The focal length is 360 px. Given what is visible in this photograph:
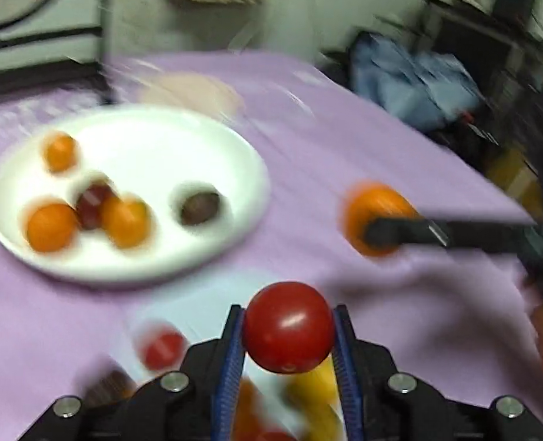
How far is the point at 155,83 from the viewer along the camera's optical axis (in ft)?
1.702

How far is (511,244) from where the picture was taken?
0.121 meters

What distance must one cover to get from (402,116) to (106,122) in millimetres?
956

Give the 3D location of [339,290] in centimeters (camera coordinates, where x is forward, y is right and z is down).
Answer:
(27.3, 5.2, 5.4)

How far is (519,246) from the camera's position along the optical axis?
0.391ft

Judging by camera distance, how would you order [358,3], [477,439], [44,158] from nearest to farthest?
[477,439] < [44,158] < [358,3]

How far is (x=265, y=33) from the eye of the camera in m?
1.238

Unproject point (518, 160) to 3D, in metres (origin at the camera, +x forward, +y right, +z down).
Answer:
(1.118, 0.925, -0.227)

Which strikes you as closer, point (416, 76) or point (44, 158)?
point (44, 158)

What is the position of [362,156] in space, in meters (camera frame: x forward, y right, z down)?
(0.453, 0.117, -0.084)

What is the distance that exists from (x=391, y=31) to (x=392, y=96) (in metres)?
0.532

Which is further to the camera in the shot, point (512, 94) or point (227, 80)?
point (512, 94)

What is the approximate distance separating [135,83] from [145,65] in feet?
0.283

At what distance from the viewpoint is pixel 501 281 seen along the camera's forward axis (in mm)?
304

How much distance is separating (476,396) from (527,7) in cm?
150.6

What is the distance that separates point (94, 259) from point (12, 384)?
113mm

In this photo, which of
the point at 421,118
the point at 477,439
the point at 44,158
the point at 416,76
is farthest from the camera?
the point at 416,76

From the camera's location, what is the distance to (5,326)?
18.6 centimetres

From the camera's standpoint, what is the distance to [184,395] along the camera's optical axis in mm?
73

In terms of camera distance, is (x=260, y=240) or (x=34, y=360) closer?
(x=34, y=360)

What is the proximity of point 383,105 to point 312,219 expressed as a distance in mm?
915

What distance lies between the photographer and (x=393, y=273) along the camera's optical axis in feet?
0.970

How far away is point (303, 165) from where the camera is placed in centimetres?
41.1
